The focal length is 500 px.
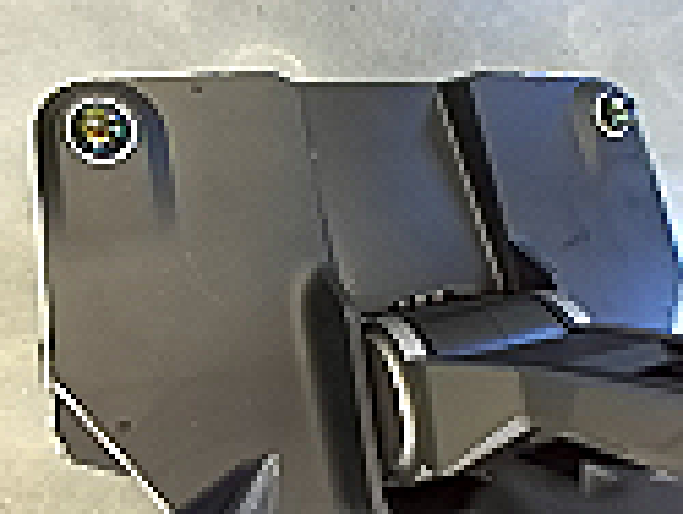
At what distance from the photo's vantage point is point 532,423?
27.7 centimetres

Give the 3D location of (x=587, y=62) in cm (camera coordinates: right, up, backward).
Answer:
(48.7, 38.5, -98.0)

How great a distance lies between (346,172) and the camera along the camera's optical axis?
508 mm

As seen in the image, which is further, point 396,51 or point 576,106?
point 396,51

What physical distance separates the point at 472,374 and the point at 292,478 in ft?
0.578

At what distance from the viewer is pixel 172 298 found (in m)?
0.401

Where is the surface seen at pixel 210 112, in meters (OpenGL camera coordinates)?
(-0.116, 0.128, -0.439)

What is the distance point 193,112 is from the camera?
0.434m

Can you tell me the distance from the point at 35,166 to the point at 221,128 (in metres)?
0.148

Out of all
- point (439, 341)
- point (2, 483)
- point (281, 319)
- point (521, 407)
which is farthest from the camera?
point (2, 483)

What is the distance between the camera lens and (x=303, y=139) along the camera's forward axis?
45.7cm

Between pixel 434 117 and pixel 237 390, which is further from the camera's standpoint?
pixel 434 117

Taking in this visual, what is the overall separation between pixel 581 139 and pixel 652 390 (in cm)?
42.4

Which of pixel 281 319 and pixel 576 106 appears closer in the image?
pixel 281 319

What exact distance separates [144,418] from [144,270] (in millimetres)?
114

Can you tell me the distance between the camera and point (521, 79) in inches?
22.02

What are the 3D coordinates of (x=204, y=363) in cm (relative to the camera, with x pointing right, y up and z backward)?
(-10.9, -8.5, -39.6)

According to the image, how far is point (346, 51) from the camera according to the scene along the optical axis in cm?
81.4

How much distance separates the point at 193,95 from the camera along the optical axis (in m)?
0.437

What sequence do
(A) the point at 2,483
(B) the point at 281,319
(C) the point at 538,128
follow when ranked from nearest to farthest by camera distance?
(B) the point at 281,319
(C) the point at 538,128
(A) the point at 2,483

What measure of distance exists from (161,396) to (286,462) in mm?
111

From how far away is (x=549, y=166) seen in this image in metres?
0.545

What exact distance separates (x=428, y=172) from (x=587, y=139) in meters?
0.194
